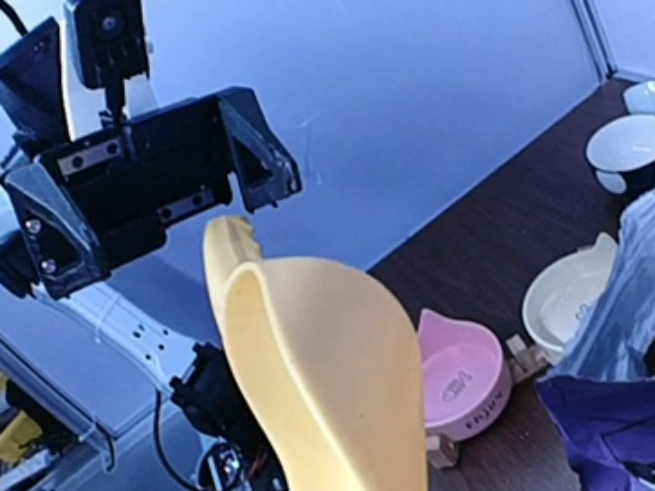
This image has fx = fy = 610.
(1) In this image, is the spot at pixel (619, 186) over 53 inches away from the camera? Answer yes or no.
Solution: no
(2) The spot at pixel (401, 477) vs the spot at pixel (513, 190), which is nearer the lens?
Solution: the spot at pixel (401, 477)
(3) Identify the one closer to the camera: the spot at pixel (42, 120) or the spot at pixel (132, 379).
Solution: the spot at pixel (42, 120)
(4) How far does the spot at pixel (287, 9) lie from the point of view of this shot? Roughly is fine. Spell it out.
Solution: thirty inches
(5) Give the depth of the spot at pixel (349, 194) relative to the camera. Roughly is fine. Spell it out.
Solution: thirty-five inches
